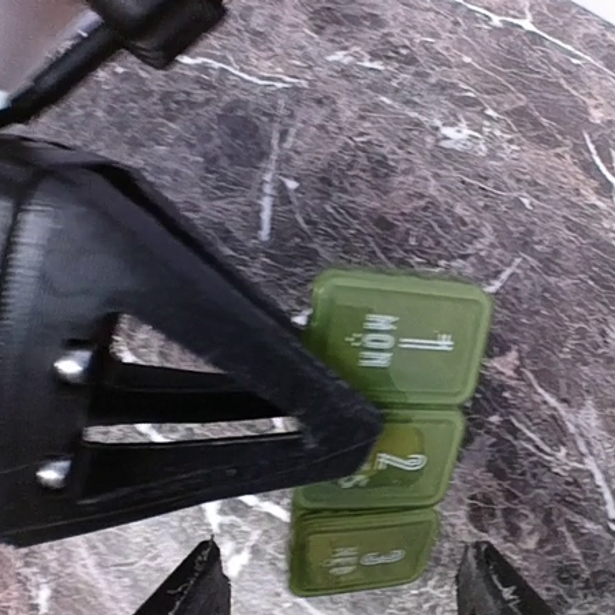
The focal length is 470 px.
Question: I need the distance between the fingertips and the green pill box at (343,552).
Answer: 1.7 cm.

